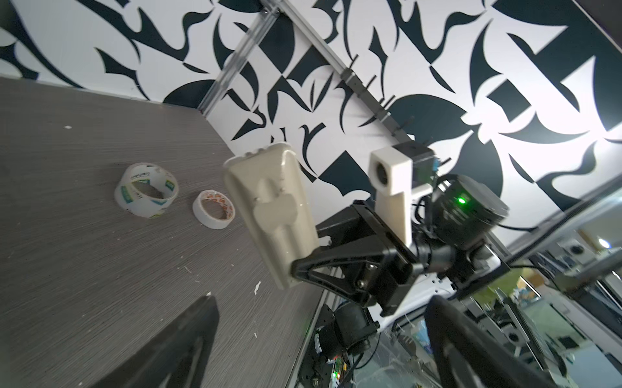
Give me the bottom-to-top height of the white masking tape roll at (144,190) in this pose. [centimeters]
4.9 cm
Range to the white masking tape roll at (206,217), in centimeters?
47.4 cm
